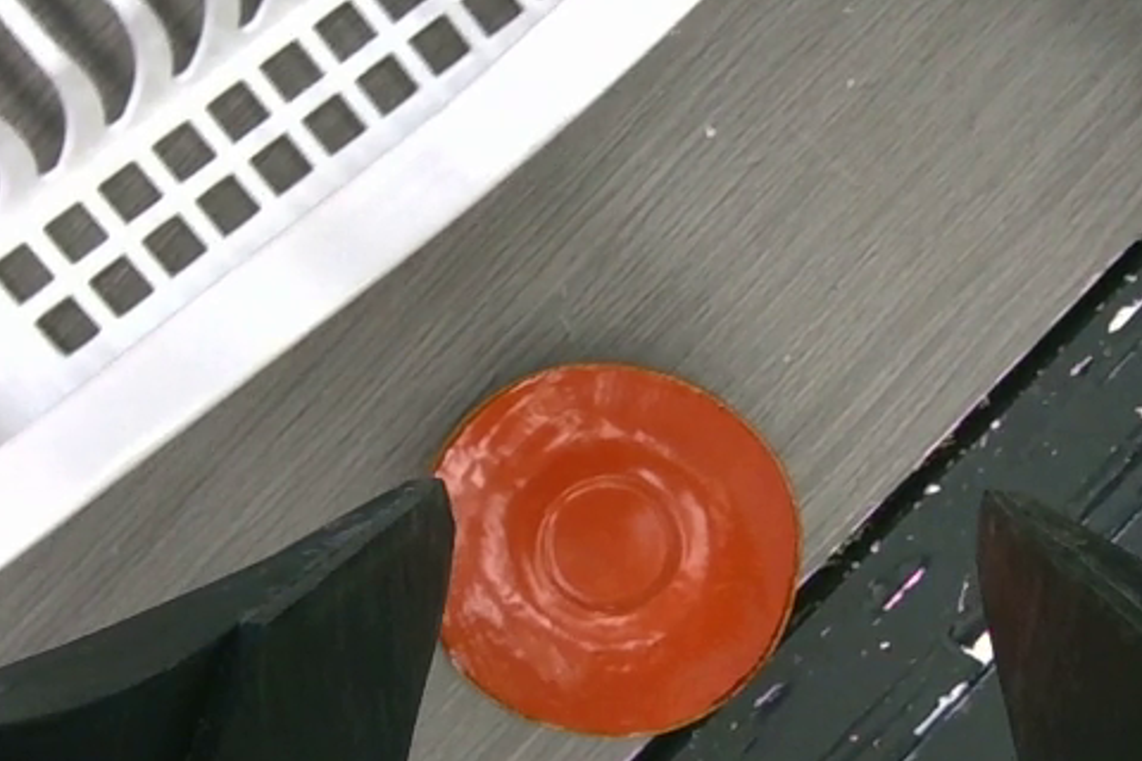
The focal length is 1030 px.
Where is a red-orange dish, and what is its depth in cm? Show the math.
Pixel: (619, 488)
Endpoints: (611, 365), (627, 734)
Span in the image = √((627 − 611)² + (734 − 365)²) = 369 px
Actual span ≈ 11.6 cm
Distance from the camera = focal length × actual span ÷ span in the image = 1030 × 11.6 ÷ 369 = 32.4 cm
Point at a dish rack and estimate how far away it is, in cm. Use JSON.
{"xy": [44, 231], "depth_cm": 30.3}
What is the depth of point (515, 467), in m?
0.317
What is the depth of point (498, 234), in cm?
32.9
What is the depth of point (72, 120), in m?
0.285
